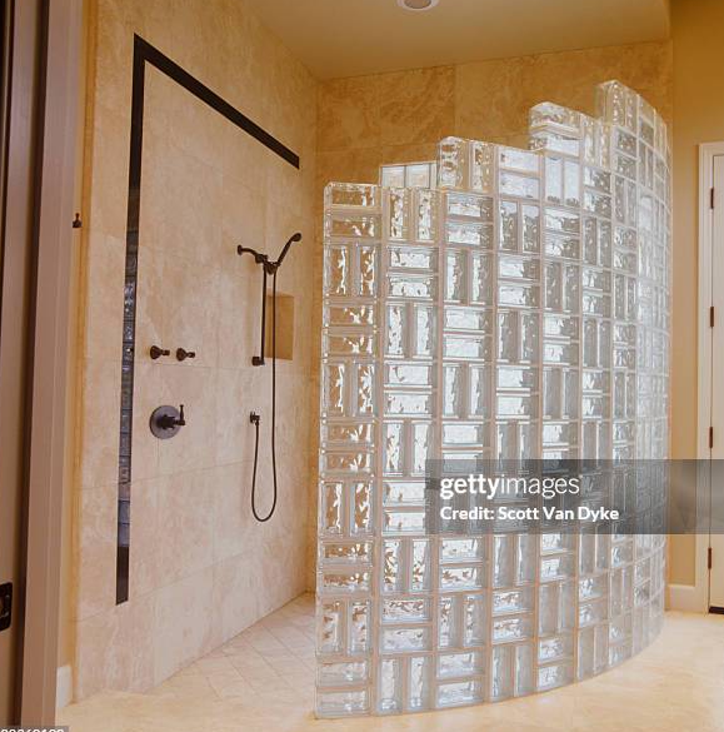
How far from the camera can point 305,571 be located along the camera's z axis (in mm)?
4283

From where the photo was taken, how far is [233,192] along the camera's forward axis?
342cm

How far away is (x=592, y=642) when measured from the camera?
9.60 ft

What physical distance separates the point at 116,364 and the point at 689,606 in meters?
3.13

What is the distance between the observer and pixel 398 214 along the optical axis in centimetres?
261

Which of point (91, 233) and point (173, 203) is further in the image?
point (173, 203)

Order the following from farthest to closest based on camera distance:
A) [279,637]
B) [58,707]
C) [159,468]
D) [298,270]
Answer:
[298,270]
[279,637]
[159,468]
[58,707]

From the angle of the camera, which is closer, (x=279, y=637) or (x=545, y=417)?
(x=545, y=417)

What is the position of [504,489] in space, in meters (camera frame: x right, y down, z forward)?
(0.52, 0.46, 2.71)

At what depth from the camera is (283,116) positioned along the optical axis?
3.99 metres

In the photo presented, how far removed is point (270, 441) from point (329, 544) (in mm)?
1353

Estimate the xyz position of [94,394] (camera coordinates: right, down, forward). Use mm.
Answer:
(-922, 99, 2533)

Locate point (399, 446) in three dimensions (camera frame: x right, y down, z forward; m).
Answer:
(0.13, 0.28, 2.60)

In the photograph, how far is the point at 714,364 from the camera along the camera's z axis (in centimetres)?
385

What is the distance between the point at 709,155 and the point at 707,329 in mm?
914

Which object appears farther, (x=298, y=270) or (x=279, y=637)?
(x=298, y=270)

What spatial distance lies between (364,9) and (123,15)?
1362 mm

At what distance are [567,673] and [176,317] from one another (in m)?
2.07

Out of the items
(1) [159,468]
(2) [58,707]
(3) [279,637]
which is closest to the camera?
(2) [58,707]

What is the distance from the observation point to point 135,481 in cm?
274

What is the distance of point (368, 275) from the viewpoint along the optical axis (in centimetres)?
258

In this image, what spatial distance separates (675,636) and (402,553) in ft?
5.56

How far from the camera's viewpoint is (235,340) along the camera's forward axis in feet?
11.3
